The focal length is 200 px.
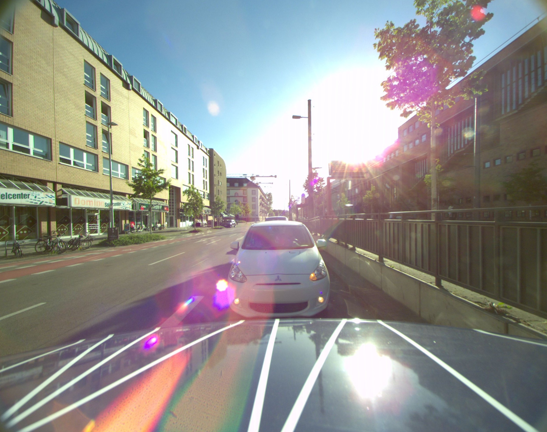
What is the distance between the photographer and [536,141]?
66.5ft

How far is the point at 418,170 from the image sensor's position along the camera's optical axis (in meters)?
39.9

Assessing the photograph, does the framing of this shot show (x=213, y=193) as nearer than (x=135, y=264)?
No

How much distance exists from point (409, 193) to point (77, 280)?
51.4 m

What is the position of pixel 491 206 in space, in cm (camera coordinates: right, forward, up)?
(2761, 2458, 118)

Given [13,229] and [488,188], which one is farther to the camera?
[488,188]

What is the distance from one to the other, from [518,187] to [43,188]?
4150 centimetres

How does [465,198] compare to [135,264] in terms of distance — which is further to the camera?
[465,198]

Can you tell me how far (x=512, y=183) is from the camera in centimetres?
1944

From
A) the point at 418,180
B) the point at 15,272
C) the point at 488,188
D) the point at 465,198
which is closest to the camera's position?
the point at 15,272

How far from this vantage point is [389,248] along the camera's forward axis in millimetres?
3532

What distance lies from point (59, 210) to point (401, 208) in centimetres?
4808

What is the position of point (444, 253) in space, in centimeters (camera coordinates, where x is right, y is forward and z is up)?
(206, 234, -45)

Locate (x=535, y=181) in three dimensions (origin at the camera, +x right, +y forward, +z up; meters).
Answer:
(24.16, 17.90, 3.14)

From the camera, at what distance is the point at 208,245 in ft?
43.0

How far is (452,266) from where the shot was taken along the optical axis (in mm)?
2215

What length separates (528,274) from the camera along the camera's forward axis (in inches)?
59.7

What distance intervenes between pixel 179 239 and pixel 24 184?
418 inches

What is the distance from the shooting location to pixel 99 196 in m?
20.0

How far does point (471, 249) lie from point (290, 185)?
4276cm

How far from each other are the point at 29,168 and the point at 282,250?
20.3 m

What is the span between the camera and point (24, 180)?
14786 millimetres

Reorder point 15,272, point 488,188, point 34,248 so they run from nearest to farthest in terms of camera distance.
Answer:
point 15,272, point 34,248, point 488,188
